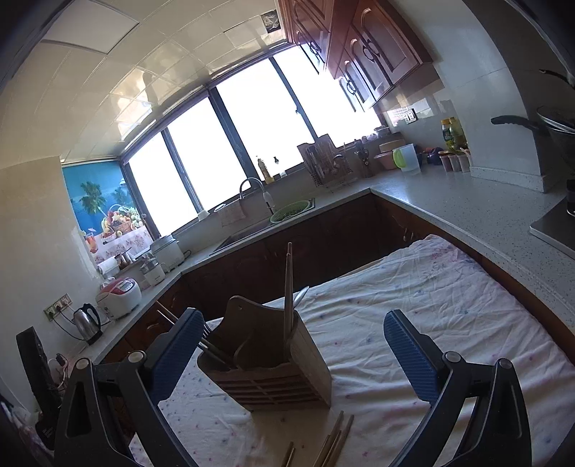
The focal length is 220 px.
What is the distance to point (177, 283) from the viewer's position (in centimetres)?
142.9

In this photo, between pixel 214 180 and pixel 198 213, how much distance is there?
0.370m

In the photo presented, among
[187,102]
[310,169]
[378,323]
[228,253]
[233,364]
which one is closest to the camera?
[233,364]

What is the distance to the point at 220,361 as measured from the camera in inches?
10.73

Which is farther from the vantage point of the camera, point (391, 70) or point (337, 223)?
point (337, 223)

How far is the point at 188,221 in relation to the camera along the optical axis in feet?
6.975

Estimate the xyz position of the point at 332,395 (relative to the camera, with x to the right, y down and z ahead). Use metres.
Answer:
(0.059, 0.218, 0.269)

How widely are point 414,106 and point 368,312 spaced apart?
140.7 cm

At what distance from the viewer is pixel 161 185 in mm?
2048

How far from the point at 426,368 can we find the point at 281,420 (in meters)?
0.295

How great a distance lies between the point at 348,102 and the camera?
4.952ft

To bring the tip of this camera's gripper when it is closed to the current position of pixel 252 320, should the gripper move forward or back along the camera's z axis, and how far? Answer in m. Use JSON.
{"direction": "forward", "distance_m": 0.152}

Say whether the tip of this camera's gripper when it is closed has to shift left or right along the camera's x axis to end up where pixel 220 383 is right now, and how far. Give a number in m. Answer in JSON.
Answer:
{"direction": "left", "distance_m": 0.105}

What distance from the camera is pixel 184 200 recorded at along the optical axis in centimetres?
208.7

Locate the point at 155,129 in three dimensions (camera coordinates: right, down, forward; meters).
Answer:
(-1.471, -1.265, 1.797)

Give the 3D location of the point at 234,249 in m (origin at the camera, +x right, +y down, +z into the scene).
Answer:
(-0.368, 0.017, 1.399)

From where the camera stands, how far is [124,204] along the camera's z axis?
1.850 metres

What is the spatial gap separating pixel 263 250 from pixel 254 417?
114.3 cm

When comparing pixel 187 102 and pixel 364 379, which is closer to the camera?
pixel 364 379

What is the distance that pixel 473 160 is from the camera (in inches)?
22.28

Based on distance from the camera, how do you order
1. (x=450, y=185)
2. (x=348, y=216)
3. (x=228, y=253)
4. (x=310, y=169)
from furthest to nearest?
(x=310, y=169) → (x=228, y=253) → (x=348, y=216) → (x=450, y=185)

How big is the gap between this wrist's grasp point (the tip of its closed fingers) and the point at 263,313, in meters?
0.160

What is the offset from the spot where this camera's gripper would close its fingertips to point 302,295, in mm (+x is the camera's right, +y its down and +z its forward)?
(25, 91, 437)

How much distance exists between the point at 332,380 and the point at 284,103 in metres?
2.065

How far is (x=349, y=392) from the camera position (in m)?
0.260

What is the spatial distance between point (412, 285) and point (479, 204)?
31.2cm

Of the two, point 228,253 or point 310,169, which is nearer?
point 228,253
